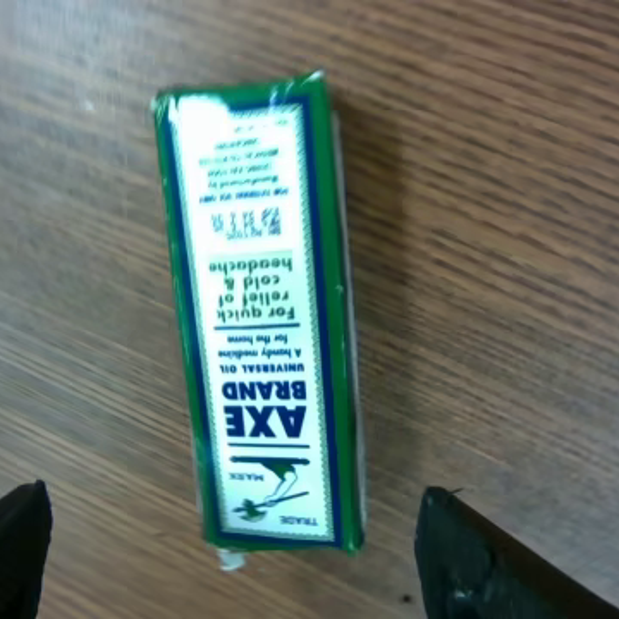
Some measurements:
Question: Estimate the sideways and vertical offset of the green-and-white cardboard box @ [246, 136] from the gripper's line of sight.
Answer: About 3 millimeters to the right and 58 millimeters up.

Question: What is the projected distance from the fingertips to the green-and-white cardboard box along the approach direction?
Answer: 29 millimeters ahead.

